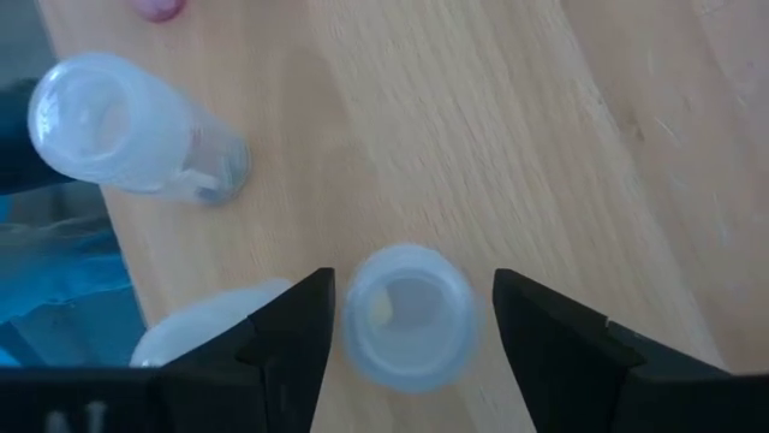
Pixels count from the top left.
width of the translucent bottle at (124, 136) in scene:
3 centimetres.
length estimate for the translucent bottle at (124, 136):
7 centimetres.
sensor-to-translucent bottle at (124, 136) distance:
9 centimetres.
